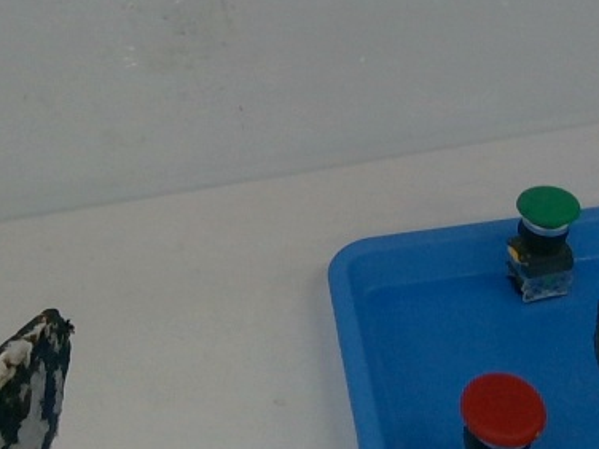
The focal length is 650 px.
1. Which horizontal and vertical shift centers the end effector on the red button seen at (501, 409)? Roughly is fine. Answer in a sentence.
For the TCP to aim directly at the red button seen at (501, 409), the required in-plane correction is 4 inches to the right and 7 inches down.
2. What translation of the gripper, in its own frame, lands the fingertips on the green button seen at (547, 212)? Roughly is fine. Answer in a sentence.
Move the gripper 6 inches to the right, 6 inches down and 10 inches forward.
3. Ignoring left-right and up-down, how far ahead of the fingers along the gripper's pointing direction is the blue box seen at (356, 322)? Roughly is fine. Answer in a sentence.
For the fingertips to be even with the blue box seen at (356, 322), the arm must advance 9 inches.
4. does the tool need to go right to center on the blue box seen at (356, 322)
yes
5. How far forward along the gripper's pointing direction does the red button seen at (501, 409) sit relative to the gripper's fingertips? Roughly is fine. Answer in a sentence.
Along the tool axis, the red button seen at (501, 409) sits beyond the tool tip by 5 inches.
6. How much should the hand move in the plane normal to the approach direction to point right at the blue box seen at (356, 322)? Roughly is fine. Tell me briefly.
Move 1 inch to the right and 8 inches down.
